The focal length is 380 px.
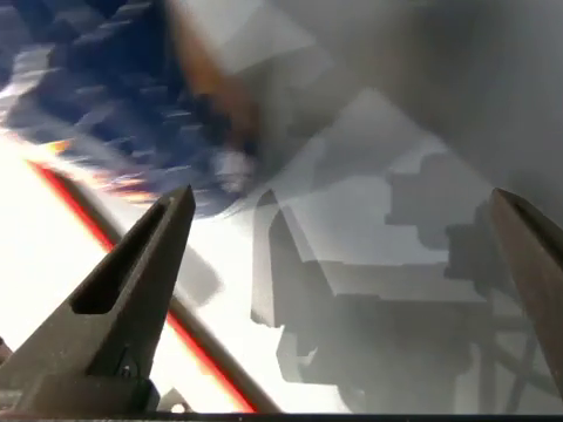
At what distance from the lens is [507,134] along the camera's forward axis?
0.184 metres

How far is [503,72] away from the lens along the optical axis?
0.194 meters

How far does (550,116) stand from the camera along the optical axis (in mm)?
184

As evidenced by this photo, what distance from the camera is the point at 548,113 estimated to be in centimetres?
18.4

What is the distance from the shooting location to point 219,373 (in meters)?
0.170

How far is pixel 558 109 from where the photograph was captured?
18.4 cm

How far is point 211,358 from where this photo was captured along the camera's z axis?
0.564 feet

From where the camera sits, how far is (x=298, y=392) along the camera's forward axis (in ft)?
0.535
